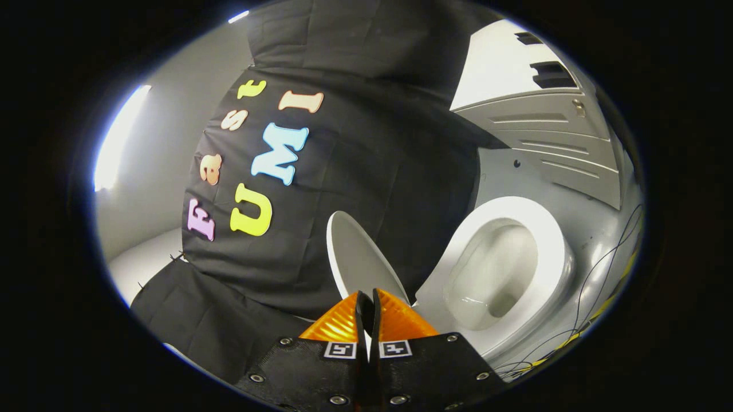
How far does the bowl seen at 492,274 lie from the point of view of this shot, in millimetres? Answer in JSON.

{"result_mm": 465}

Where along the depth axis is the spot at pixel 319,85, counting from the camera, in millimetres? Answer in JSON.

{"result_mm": 853}

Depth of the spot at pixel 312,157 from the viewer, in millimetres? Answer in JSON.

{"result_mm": 914}

